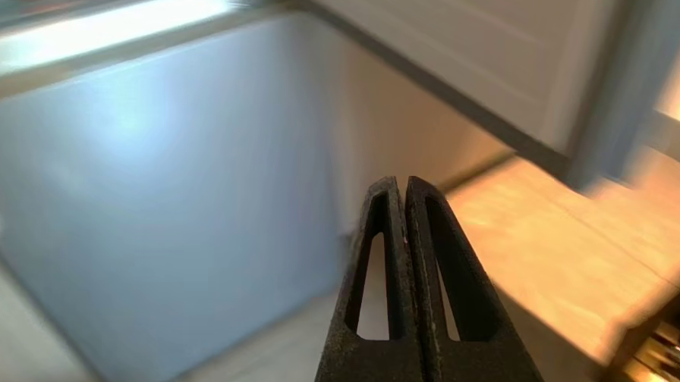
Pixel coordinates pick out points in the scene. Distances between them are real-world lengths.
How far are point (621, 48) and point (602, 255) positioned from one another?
1.193 m

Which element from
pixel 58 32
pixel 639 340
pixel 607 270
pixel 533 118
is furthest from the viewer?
pixel 607 270

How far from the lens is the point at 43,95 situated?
2.231ft

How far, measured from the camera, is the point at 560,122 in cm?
48.0

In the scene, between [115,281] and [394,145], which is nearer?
[115,281]

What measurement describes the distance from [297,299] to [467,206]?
0.648 metres

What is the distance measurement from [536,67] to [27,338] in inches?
41.27

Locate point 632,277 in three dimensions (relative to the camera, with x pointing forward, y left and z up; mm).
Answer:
(1360, -837, -249)

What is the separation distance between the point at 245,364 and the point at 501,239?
2.705ft

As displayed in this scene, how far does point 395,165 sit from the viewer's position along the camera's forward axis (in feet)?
4.372

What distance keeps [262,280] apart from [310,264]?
13.3cm

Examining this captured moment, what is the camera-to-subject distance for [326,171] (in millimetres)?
1083

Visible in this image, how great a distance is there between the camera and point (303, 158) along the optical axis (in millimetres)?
1023

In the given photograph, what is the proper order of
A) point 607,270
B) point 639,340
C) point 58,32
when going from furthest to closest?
1. point 607,270
2. point 639,340
3. point 58,32

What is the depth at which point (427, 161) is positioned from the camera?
1.410 metres

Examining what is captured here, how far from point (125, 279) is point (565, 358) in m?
1.031

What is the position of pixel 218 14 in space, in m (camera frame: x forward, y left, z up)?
(0.818, 0.201, 0.290)

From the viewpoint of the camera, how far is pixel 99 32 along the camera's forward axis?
2.427 ft

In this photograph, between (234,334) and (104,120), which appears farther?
(234,334)

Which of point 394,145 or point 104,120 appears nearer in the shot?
point 104,120

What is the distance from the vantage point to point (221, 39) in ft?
2.567

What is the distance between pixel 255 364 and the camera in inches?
47.84

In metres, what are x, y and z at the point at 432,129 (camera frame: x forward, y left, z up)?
(1.339, -0.249, 0.167)
